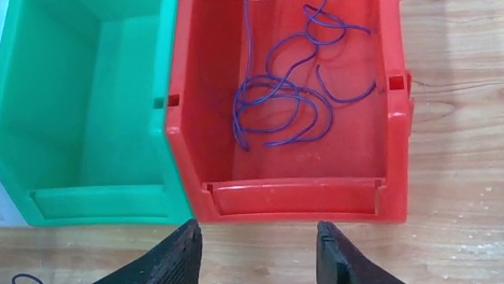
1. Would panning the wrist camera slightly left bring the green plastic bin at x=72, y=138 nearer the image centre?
yes
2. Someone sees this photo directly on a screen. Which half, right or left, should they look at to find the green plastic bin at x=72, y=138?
left
